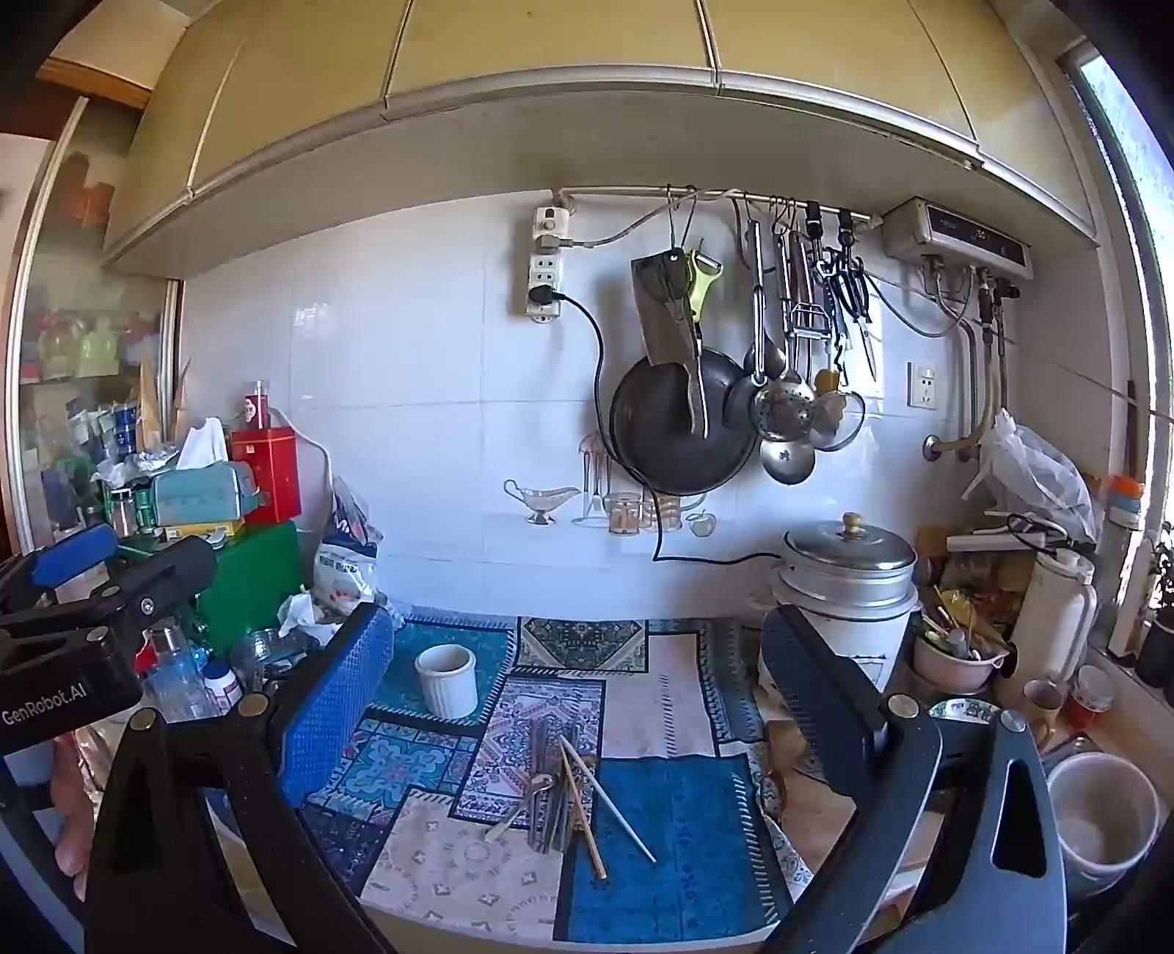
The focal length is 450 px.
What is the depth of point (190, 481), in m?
0.623
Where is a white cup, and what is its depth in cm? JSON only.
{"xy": [442, 680], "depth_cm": 60.3}
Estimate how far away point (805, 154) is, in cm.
45.5
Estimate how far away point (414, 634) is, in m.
0.846
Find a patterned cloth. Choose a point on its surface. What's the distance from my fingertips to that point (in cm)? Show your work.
Where the fingertips would meet: pixel (578, 610), depth ~ 12.9 cm
Patterned cloth: pixel (552, 643), depth ~ 82.4 cm
Ahead = object depth - fingertip depth = 82.4 - 12.9 = 69.5 cm
Right of the fingertips ~ -4.3 cm
Down from the fingertips ~ 26.4 cm
Straight-line distance = sqrt(ahead**2 + right**2 + down**2) = sqrt(69.5**2 + (-4.3)**2 + 26.4**2) = 74.5 cm
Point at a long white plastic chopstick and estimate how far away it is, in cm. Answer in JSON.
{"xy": [564, 743], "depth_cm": 55.8}
